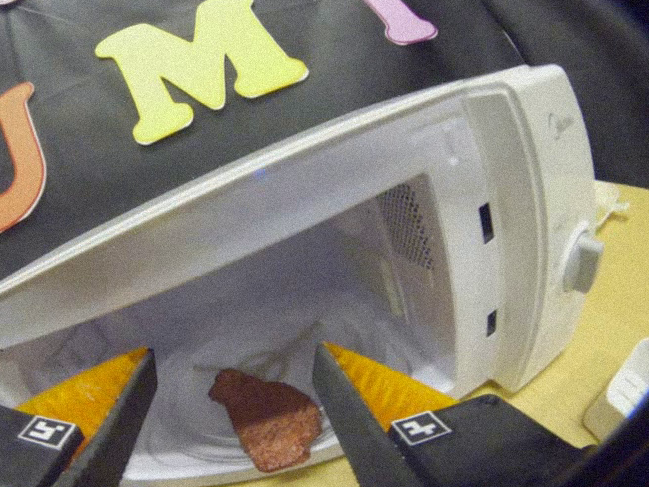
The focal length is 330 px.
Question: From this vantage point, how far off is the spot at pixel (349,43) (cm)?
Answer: 55.9 centimeters

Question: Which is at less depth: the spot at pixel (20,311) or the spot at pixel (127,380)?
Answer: The spot at pixel (20,311)

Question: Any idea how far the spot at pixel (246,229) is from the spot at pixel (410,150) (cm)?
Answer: 6.8 centimeters

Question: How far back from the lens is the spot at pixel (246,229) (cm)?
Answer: 9.7 centimeters

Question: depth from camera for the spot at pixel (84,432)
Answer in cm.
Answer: 5.9 centimeters

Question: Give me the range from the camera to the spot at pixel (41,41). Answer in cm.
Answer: 33.0 centimeters

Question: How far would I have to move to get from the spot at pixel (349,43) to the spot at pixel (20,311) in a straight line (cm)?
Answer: 72.9 centimeters

